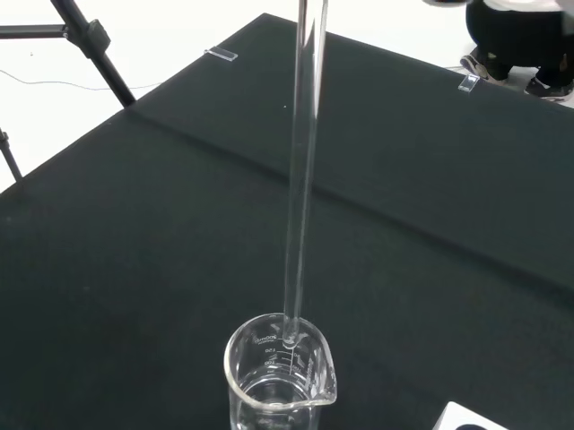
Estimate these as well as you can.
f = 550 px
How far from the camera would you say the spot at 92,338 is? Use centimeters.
About 45.5 centimeters.
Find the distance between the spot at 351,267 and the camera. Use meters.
Estimated at 0.529 meters.
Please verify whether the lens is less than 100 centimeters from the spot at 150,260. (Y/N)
Y
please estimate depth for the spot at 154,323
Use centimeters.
Depth: 46.9 centimeters.
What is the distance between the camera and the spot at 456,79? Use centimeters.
Roughly 79.8 centimeters from the viewpoint.
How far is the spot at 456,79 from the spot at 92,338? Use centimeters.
They're about 60.8 centimeters apart.
